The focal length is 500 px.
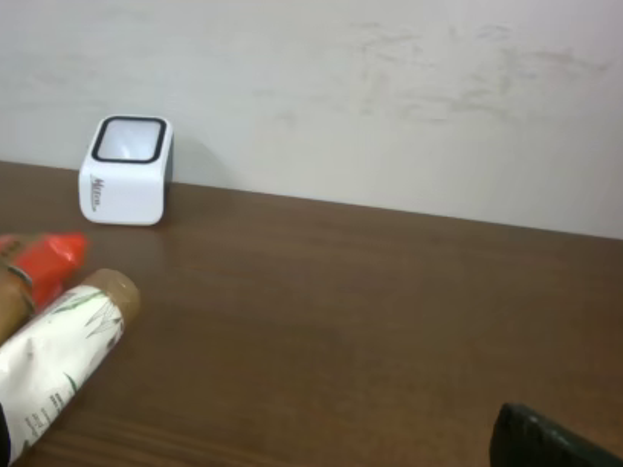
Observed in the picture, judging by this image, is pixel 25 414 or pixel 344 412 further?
pixel 344 412

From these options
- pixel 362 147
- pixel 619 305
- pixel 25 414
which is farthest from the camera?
pixel 362 147

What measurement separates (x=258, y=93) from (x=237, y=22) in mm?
82

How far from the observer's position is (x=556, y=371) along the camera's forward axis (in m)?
0.40

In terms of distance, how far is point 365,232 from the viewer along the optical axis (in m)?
0.57

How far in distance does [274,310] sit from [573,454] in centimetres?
35.2

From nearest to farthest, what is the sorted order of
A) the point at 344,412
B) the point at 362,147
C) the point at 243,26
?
the point at 344,412 < the point at 243,26 < the point at 362,147

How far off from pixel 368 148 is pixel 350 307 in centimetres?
24.0

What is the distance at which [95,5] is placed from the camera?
55.5cm

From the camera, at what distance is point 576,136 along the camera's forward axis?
1.922ft

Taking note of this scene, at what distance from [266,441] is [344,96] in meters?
0.41

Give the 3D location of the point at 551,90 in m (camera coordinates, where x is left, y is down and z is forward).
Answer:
(-0.253, -0.152, 0.565)

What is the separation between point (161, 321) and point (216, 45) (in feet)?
1.11

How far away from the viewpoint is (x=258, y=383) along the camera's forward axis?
33.9 cm

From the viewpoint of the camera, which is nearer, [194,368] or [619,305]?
[194,368]

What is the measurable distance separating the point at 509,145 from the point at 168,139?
0.39 m

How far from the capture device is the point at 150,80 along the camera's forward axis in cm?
58.8

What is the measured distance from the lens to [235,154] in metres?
0.62

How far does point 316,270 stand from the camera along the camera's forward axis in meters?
0.49

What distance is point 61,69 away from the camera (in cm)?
58.9

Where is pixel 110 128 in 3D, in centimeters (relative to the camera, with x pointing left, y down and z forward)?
(23.1, -12.1, 54.7)

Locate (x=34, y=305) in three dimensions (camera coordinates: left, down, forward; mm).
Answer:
(194, 51, 324)
